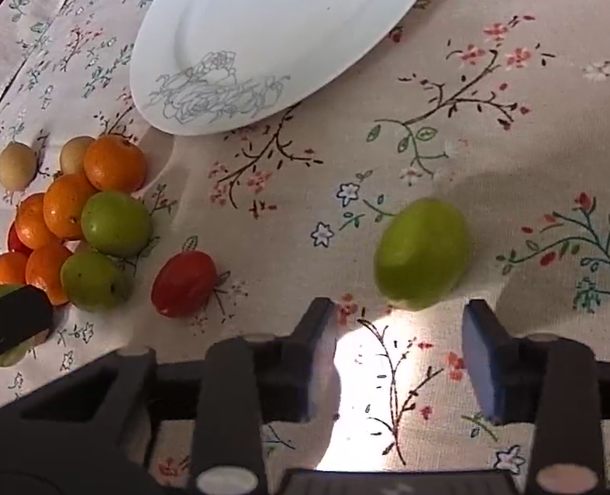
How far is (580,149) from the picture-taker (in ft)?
0.586

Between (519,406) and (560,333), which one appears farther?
(560,333)

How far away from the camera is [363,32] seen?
0.749ft

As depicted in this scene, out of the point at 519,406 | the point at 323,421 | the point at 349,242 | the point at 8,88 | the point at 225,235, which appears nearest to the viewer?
the point at 519,406

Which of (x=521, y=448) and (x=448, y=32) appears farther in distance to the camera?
(x=448, y=32)

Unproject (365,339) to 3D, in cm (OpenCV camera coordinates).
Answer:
(2.0, 3.1, 19.3)

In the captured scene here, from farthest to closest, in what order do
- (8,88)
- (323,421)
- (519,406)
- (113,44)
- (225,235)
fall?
1. (8,88)
2. (113,44)
3. (225,235)
4. (323,421)
5. (519,406)

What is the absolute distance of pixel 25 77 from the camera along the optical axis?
437 millimetres

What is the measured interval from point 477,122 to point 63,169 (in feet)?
0.716

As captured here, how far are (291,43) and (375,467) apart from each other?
191mm

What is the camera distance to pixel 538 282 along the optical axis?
170 millimetres

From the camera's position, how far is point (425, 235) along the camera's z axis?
0.553ft

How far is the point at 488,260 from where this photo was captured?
182 mm

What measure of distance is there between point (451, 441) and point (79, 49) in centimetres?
38.0

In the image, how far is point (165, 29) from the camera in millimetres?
325

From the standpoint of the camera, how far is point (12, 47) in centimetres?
46.5

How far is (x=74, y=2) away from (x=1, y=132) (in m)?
0.148

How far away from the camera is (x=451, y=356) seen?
17.7 centimetres

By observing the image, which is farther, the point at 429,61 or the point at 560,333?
the point at 429,61

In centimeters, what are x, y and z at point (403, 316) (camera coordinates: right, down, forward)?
(3.2, 2.3, 19.0)

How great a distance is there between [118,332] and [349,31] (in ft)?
0.551

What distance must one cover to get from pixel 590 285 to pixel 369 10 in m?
0.151

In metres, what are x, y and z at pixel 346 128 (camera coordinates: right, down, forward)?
(0.017, -0.048, 0.230)
